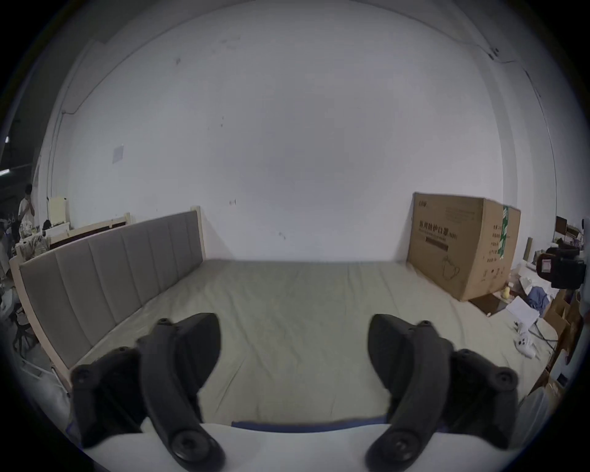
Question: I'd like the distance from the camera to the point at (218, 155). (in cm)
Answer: 103.0 cm

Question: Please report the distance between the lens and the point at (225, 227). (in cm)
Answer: 114.7 cm

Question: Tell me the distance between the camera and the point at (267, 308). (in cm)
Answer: 64.2 cm

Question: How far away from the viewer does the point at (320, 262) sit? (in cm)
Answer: 112.5 cm

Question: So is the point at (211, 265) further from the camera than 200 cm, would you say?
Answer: No

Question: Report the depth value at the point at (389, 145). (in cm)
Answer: 96.3 cm

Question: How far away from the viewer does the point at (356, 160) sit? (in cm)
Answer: 100.7 cm

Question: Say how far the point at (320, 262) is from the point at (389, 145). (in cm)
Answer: 92.7 cm

